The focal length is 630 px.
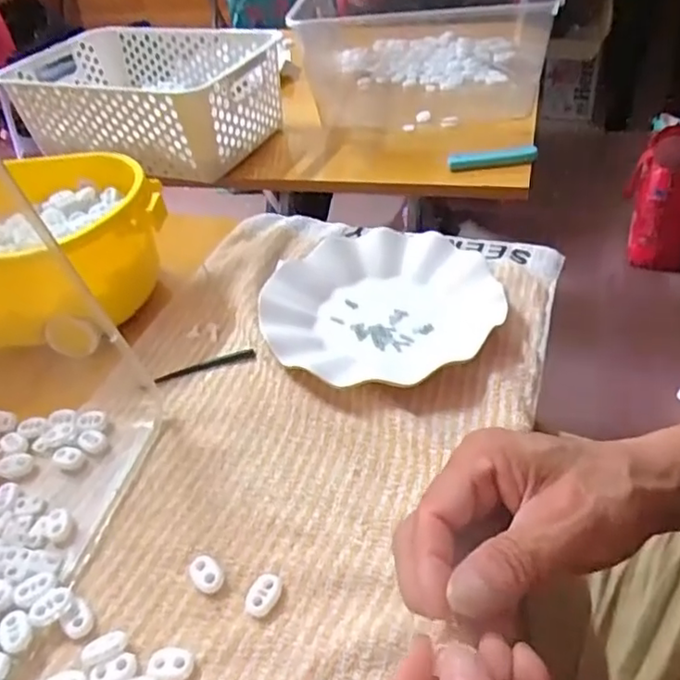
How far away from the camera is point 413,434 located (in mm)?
401

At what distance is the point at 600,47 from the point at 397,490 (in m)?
1.933

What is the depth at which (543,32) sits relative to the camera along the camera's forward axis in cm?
88.7

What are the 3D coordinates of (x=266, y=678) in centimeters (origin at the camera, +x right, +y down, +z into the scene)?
(-3.6, 16.5, 31.2)

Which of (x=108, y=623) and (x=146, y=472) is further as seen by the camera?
(x=146, y=472)

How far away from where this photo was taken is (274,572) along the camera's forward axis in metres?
0.353

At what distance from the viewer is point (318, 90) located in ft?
2.970

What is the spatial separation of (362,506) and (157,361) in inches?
8.29

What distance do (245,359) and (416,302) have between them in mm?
144

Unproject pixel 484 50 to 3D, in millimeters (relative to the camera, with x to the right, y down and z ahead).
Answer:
(208, -418, 890)

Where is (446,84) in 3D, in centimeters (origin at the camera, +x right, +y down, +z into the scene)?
(14.9, -35.8, 86.7)

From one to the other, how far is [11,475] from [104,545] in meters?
0.092

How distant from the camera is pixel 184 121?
0.668 meters

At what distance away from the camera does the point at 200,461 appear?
41.6 cm

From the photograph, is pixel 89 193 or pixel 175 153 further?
pixel 175 153

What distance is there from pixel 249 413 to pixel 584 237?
1.486 meters

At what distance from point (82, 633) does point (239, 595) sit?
3.22 inches

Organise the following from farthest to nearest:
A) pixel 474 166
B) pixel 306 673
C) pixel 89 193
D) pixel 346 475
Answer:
pixel 474 166 > pixel 89 193 > pixel 346 475 > pixel 306 673

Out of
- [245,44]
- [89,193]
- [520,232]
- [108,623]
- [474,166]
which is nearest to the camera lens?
[108,623]

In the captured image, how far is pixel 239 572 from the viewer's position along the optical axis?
1.168 ft

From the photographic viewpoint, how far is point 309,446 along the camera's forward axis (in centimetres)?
41.9

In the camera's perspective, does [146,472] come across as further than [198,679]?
Yes

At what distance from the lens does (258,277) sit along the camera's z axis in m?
0.550
